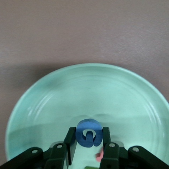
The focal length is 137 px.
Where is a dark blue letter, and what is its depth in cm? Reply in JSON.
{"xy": [89, 137], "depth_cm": 15.2}
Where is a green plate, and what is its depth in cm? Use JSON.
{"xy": [136, 102], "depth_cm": 16.9}
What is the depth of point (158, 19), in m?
0.159
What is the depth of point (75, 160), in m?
0.183
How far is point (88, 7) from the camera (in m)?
0.156
